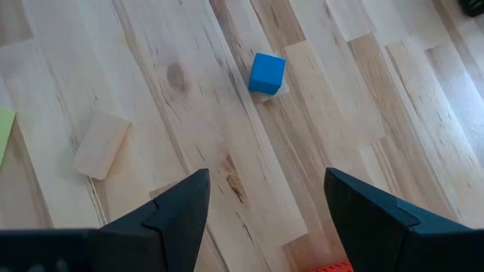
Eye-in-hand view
From the gripper's fingertips, is the tan block at pixel (100,145) farther than 30 cm away in a straight line? Return JSON. Answer: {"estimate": false}
Which direction, right or left, would a robot push the tan block at pixel (100,145) to get it to the blue cube at pixel (266,73)? Return JSON. Answer: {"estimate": "right"}
Image question: is the tan block at pixel (100,145) up or down from the blue cube at pixel (266,73)? Return JSON. Answer: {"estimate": "down"}
